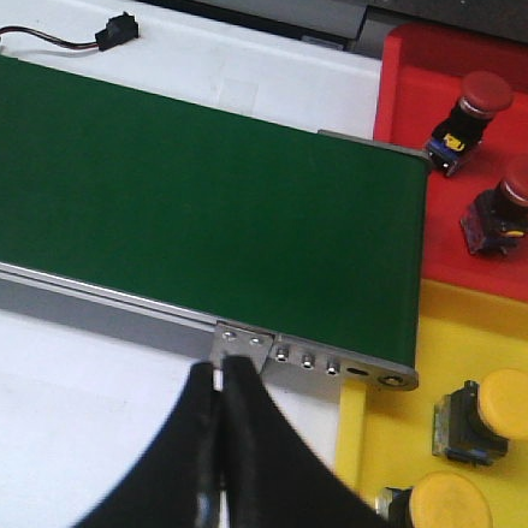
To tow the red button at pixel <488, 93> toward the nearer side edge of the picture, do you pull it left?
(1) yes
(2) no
(2)

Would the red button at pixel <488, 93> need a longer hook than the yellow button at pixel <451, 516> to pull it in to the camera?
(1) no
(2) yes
(2)

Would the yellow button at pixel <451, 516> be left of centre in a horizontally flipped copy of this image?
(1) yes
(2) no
(1)

